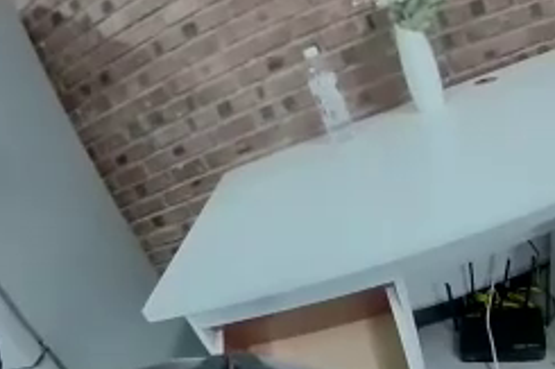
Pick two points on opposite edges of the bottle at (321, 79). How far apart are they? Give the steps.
Real span: about 19.0 cm
Edges: (309, 45), (339, 126)
Apparent span = sqrt((339 - 309)^2 + (126 - 45)^2) = 86 px
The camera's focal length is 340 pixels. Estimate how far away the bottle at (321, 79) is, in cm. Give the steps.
Depth = focal length * real span / apparent span = 340 * 19.0 / 86 = 75.1 cm
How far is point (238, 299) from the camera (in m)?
0.400
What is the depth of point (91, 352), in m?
0.675
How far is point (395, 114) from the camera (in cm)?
78.1
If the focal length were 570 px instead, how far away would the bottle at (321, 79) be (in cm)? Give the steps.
Depth = focal length * real span / apparent span = 570 * 19.0 / 86 = 125.9 cm
